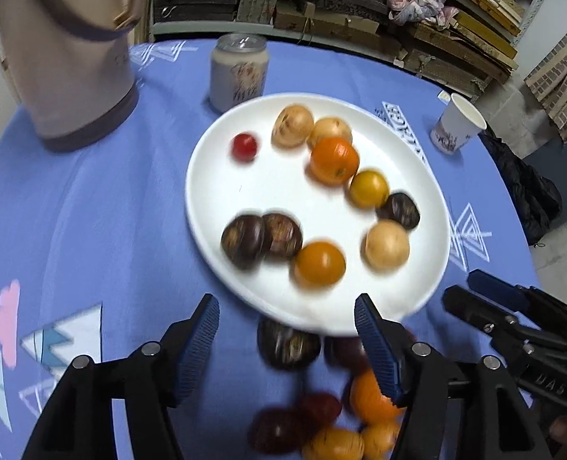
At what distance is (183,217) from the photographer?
0.216m

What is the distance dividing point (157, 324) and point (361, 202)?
207mm

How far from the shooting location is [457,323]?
0.724ft

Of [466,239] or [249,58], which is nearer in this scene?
[249,58]

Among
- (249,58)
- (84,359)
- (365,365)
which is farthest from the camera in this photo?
(249,58)

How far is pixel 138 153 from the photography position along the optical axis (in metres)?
0.238

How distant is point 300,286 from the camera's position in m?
0.201

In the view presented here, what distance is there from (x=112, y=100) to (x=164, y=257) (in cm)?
20.1

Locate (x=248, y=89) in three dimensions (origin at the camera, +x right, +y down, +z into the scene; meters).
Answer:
(-0.039, -0.156, 0.254)

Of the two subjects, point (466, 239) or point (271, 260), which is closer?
point (271, 260)

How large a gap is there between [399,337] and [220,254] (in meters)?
0.134

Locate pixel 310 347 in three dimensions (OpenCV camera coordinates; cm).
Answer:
(1.9, 8.4, 17.0)

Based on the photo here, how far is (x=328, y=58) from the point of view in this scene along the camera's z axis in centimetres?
40.3

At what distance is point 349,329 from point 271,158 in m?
0.178

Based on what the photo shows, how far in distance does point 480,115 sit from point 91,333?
22.16 inches

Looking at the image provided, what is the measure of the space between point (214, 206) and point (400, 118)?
0.328 m

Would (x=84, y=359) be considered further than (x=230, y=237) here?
No

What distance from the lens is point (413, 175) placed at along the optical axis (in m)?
0.271

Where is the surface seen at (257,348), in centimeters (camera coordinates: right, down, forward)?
(-2.0, 9.0, 18.1)

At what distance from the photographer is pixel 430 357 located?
6.7 centimetres

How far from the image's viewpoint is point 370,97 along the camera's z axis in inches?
14.38

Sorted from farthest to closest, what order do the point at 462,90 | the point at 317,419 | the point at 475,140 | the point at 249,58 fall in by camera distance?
the point at 462,90, the point at 475,140, the point at 249,58, the point at 317,419

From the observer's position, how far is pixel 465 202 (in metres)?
0.308
